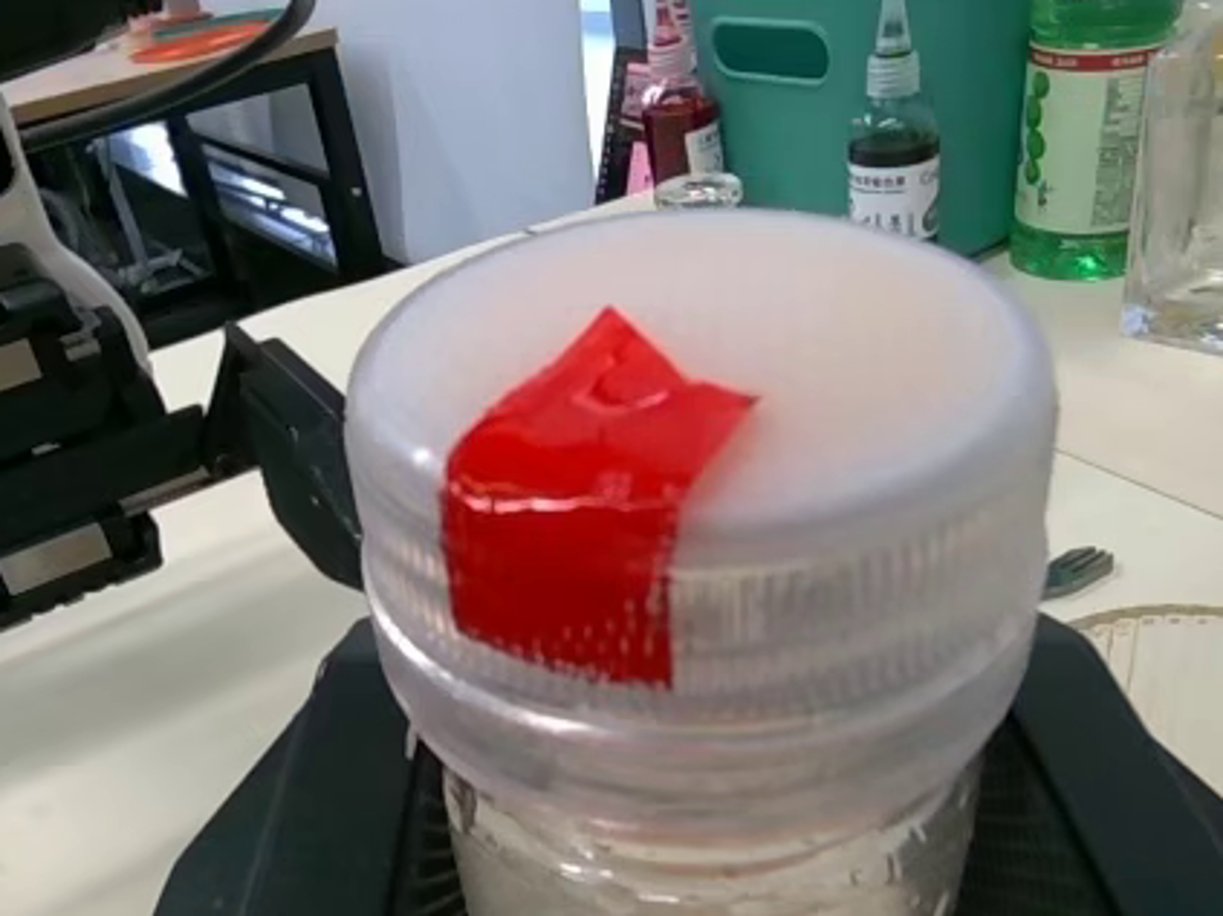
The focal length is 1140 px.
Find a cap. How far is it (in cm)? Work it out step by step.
Position in the image: (698, 463)
Edge pixels: (362, 517), (1042, 517)
Span in the image = 1042 - 362 = 680 px
True span ≈ 3.6 cm
Distance from the camera = focal length · true span / span in the image = 1140 · 3.6 / 680 = 6.0 cm
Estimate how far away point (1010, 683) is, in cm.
6.4
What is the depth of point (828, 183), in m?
0.549
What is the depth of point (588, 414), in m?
0.058
